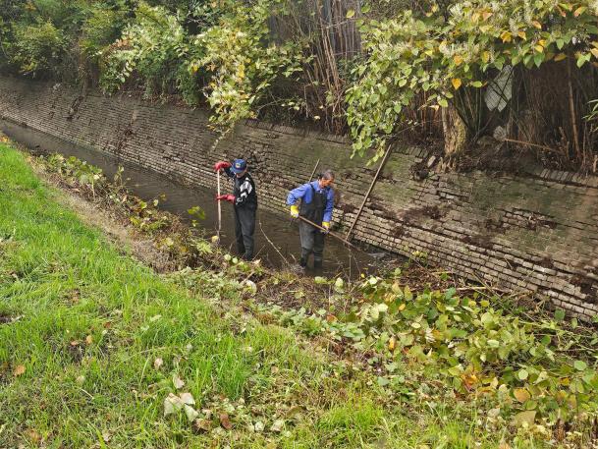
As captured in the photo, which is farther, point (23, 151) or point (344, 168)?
point (23, 151)

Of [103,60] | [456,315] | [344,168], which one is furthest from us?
[103,60]

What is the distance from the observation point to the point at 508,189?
6798 mm

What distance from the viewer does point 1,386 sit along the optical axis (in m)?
3.18

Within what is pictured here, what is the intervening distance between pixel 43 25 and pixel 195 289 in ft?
60.6

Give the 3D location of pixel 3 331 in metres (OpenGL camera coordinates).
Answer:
(-2.29, -0.83, -3.62)

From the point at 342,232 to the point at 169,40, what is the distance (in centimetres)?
676

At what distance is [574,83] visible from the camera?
20.0ft

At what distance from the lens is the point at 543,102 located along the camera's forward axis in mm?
6453

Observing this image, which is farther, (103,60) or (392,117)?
(103,60)

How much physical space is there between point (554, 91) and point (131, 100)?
48.9 feet

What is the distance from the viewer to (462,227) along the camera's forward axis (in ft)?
23.3

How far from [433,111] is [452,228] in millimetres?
2205

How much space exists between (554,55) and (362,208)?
13.6 ft

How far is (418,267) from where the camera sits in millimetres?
7287

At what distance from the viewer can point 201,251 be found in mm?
6931

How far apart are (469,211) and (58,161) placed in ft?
35.0

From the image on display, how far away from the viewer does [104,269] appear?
195 inches

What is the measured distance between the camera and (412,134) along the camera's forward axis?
28.0 ft

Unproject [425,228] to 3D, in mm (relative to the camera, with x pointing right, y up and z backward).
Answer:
(2047, -64, -7556)

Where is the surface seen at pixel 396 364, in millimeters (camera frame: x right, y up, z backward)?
(801, -1156, -3851)

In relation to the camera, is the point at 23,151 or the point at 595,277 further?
the point at 23,151

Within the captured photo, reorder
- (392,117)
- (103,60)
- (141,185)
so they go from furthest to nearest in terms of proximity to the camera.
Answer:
(103,60), (141,185), (392,117)
